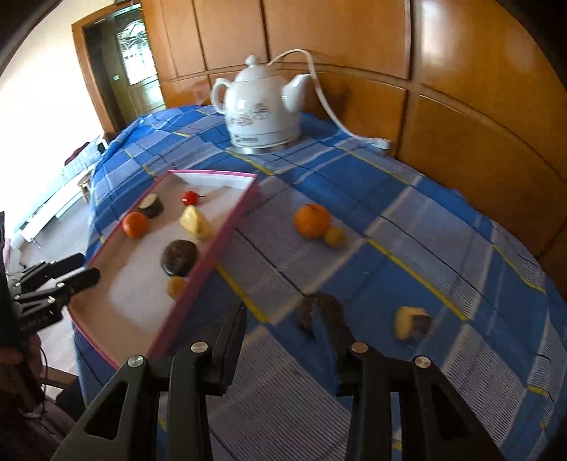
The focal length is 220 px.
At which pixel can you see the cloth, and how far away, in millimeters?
[443,248], 233 millimeters

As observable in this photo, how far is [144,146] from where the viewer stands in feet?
1.873

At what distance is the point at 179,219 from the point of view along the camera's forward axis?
11.91 inches

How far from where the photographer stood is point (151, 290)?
230mm

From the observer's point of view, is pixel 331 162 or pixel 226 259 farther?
pixel 331 162

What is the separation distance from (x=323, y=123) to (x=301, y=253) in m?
0.377

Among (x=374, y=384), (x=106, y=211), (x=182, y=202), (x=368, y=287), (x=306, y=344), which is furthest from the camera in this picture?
(x=106, y=211)

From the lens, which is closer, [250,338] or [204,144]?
[250,338]

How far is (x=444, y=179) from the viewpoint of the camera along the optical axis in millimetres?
318

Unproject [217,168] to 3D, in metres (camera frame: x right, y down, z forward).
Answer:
(-0.115, -0.148, 0.379)

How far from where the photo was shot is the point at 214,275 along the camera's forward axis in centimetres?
23.9

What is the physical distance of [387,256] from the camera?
0.238 m

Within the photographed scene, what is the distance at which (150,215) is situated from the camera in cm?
30.7

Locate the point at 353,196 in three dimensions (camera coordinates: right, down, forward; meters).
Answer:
(0.110, -0.076, 0.301)

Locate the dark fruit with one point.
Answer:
(329, 303)

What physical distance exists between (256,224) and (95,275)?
0.674ft

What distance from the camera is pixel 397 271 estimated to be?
0.738 ft

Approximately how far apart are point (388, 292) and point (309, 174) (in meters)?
0.218

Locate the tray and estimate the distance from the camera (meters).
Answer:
[227, 227], 0.254 meters

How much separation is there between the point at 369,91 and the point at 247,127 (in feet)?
0.836
